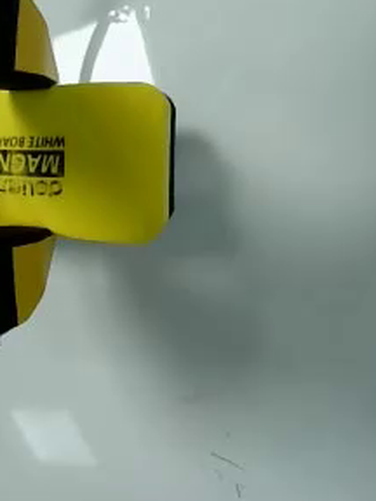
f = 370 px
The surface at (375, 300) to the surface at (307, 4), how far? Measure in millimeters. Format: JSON {"value_mm": 143}
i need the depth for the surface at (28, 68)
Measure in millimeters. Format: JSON {"value_mm": 76}
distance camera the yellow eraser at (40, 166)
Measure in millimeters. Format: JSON {"value_mm": 95}
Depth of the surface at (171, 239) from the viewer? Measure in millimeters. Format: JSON {"value_mm": 161}
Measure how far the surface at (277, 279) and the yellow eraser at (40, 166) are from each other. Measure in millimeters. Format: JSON {"value_mm": 109}
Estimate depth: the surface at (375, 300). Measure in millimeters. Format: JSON {"value_mm": 157}
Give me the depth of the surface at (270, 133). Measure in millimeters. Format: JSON {"value_mm": 148}
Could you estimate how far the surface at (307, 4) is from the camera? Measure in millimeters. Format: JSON {"value_mm": 133}
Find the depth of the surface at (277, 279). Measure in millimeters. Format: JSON {"value_mm": 160}
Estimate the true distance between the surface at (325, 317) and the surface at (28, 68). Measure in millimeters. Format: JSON {"value_mm": 153}
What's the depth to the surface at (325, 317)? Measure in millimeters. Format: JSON {"value_mm": 161}
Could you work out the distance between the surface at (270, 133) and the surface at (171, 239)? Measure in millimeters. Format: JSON {"value_mm": 63}
